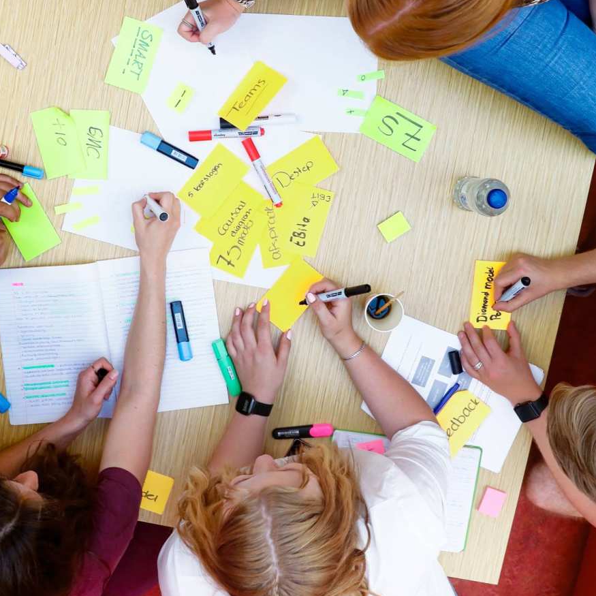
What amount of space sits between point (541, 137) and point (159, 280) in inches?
31.4

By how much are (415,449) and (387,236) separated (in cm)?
41

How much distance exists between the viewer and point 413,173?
1.13 meters

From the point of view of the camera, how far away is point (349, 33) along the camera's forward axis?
1100 mm

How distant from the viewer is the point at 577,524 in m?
1.83

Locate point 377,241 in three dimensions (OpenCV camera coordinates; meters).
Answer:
(0.16, -0.11, 1.15)

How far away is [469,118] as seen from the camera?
44.4 inches

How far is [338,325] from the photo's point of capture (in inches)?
44.6

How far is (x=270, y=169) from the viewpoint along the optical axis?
3.71ft

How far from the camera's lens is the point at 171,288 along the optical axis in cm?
116

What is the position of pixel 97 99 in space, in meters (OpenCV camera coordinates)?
(-0.39, -0.39, 1.12)

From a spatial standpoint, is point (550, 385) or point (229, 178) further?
point (550, 385)

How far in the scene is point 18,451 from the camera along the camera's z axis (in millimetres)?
1162

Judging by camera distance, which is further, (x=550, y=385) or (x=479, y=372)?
(x=550, y=385)

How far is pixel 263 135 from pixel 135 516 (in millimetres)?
771

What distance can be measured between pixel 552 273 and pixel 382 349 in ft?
1.17

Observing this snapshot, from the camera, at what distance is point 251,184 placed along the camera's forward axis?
3.72 ft

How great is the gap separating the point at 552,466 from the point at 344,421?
473 millimetres

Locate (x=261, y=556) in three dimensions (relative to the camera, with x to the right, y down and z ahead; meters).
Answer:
(-0.06, 0.41, 0.95)

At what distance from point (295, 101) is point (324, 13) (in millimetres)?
176
